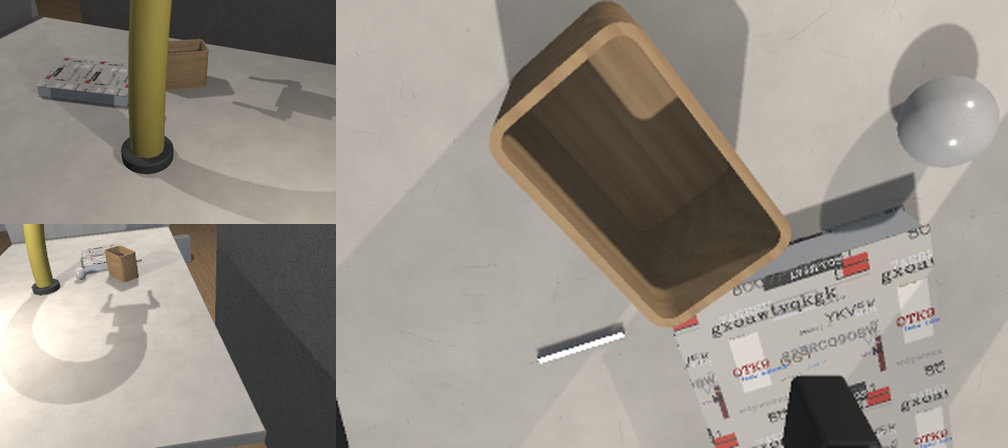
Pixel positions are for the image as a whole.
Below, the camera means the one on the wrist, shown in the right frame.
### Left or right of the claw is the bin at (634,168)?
Right

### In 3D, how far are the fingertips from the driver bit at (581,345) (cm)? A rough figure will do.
About 22cm

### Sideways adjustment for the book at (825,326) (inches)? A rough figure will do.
Right 5in

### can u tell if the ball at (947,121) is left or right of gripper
Right

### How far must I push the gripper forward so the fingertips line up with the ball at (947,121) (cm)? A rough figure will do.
About 17cm

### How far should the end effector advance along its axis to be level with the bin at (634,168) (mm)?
About 195mm

